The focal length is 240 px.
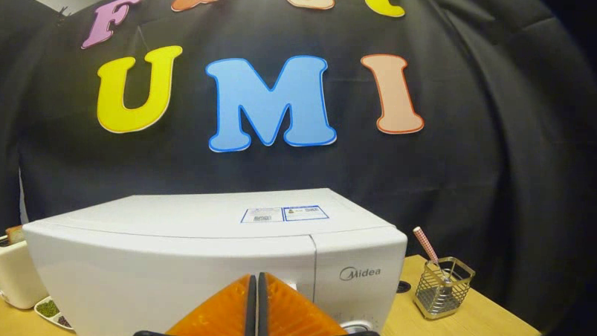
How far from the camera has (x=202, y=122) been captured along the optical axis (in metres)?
0.581

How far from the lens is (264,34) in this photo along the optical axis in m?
0.605

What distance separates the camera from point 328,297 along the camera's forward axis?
15.1 centimetres

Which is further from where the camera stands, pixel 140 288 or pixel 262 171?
pixel 262 171

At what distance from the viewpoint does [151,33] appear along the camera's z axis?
0.575m

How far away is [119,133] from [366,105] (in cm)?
69.6

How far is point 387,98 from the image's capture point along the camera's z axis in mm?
624

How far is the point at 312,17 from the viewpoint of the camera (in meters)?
0.625

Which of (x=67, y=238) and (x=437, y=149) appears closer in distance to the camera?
(x=67, y=238)

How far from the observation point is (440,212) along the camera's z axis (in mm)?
600

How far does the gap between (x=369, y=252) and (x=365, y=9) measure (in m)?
0.882

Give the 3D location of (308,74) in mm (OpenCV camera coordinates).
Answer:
(35, -286, 610)

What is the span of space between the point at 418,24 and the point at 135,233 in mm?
1005

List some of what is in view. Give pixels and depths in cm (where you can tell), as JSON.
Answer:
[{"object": "toaster", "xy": [5, 271]}, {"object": "white microwave", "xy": [195, 260], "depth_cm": 13.7}, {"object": "wire basket", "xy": [442, 286]}, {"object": "straw", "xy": [427, 245], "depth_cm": 35.7}]

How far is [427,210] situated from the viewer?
23.81 inches

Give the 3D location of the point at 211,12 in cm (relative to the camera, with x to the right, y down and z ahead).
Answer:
(-25.0, -58.6, 59.4)

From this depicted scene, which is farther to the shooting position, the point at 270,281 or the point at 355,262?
the point at 355,262

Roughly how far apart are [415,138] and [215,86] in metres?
0.563
